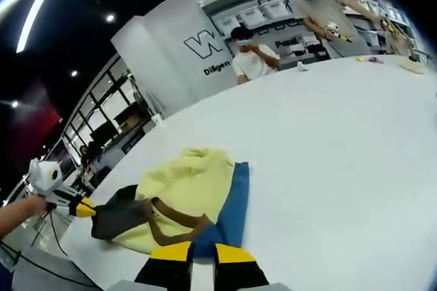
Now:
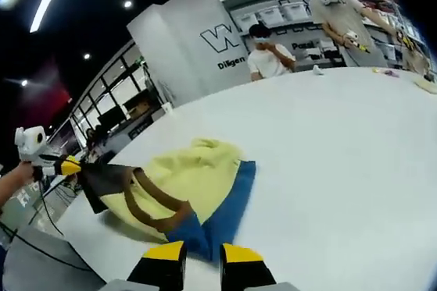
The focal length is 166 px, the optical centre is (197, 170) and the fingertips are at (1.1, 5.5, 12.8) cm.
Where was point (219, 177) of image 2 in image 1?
[214, 182]
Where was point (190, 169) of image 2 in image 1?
[184, 179]
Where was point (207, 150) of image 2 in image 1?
[197, 159]
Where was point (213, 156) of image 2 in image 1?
[203, 164]
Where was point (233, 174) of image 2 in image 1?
[229, 177]
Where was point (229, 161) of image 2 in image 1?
[220, 167]
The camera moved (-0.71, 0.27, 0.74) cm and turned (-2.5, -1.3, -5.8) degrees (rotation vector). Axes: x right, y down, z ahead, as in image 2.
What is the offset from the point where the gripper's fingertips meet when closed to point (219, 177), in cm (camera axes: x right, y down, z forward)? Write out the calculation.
In image 1: (214, 182)
Lens distortion: small
Corrected for the turn = (214, 182) rotated by (2.5, 1.3, 5.8) degrees = (217, 177)
Parallax in x = 217 - 219 = -2 px, too small to triangulate
Depth: about 29.7 cm
Right of the camera = (x - centre x) * depth / focal length = (219 - 197) * 29.7 / 166 = 3.9 cm
Down from the camera = (y - centre y) * depth / focal length = (177 - 170) * 29.7 / 166 = 1.3 cm
Offset = (right, down, depth) - fingertips = (3.9, 1.3, 29.7) - (1.1, 5.5, 12.8) = (2.8, -4.2, 16.9) cm
Is that point where the fingertips would close? no
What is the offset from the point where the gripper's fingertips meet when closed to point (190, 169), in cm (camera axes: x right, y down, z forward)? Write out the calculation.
In image 1: (184, 179)
Lens distortion: small
Corrected for the turn = (184, 179) rotated by (2.5, 1.3, 5.8) degrees = (187, 171)
Parallax in x = 187 - 190 = -3 px, too small to triangulate
Depth: about 36.4 cm
Right of the camera = (x - centre x) * depth / focal length = (190 - 197) * 36.4 / 166 = -1.5 cm
Down from the camera = (y - centre y) * depth / focal length = (169 - 170) * 36.4 / 166 = -0.2 cm
Offset = (right, down, depth) - fingertips = (-1.5, -0.2, 36.4) - (1.1, 5.5, 12.8) = (-2.6, -5.7, 23.6) cm
Is that point where the fingertips would close? no
